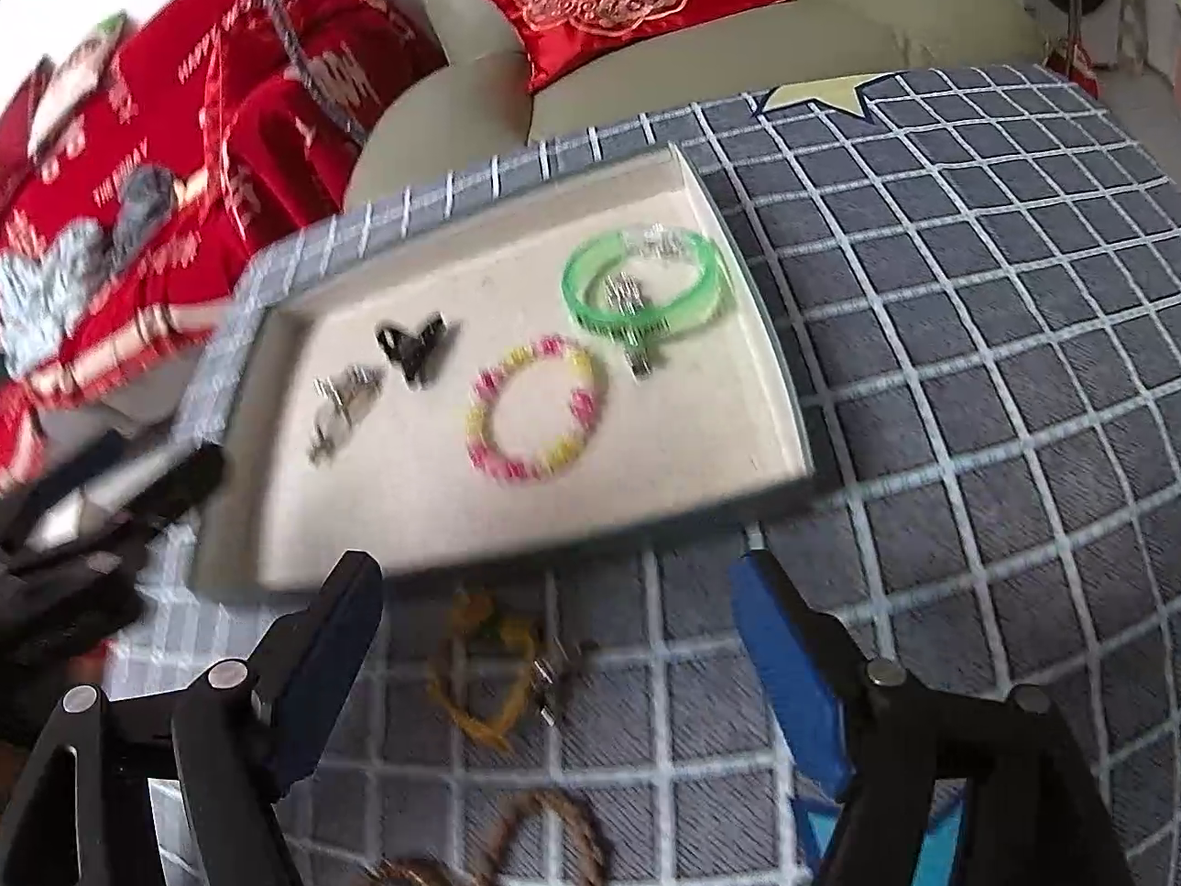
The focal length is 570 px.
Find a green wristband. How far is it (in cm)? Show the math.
Pixel: (587, 266)
Edges: (561, 284), (723, 280)
Size in pixels = √((723 - 561)² + (284 - 280)²) = 162 px
Actual size ≈ 7.6 cm
Depth = focal length · actual size / size in pixels = 570 · 7.6 / 162 = 26.7 cm
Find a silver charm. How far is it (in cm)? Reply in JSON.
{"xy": [348, 394], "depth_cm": 30.0}
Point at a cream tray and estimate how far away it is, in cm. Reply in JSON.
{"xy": [705, 439], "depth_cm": 21.7}
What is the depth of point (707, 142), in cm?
32.7
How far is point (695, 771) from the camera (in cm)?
15.3
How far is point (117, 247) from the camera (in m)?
1.123
